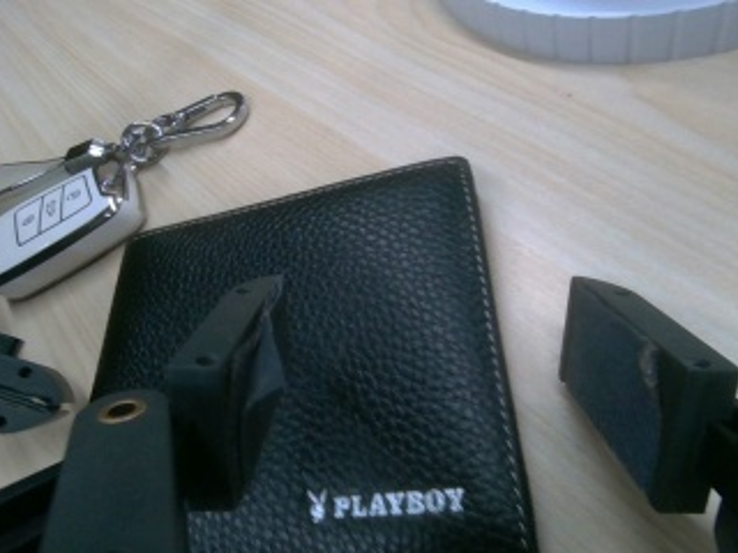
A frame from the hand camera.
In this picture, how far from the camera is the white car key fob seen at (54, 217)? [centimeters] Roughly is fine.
approximately 19 centimeters

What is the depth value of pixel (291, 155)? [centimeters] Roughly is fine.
approximately 18 centimeters

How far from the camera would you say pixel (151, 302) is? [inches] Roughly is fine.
approximately 6 inches

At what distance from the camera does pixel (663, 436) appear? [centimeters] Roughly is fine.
approximately 7 centimeters

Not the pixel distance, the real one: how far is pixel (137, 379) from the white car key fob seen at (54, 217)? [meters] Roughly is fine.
approximately 0.09 meters

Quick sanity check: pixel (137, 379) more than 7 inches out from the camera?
nope

